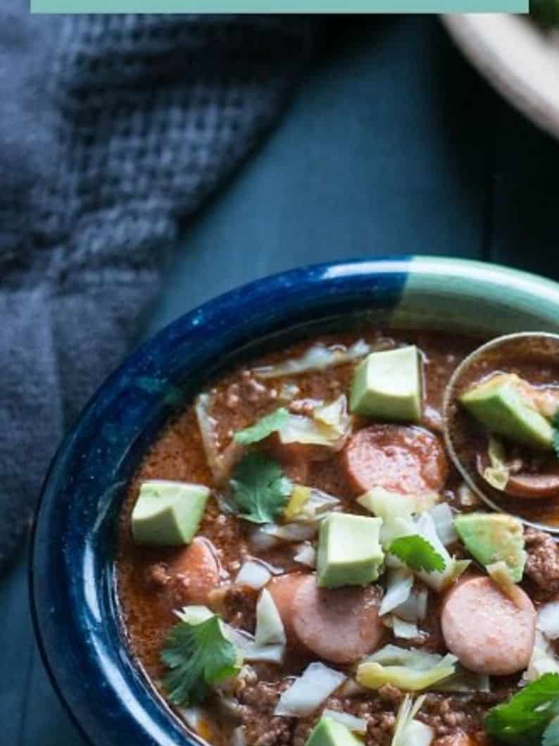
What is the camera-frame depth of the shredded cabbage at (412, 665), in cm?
48.9
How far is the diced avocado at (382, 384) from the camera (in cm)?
50.6
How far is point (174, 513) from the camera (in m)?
0.497
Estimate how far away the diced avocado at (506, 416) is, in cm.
50.1
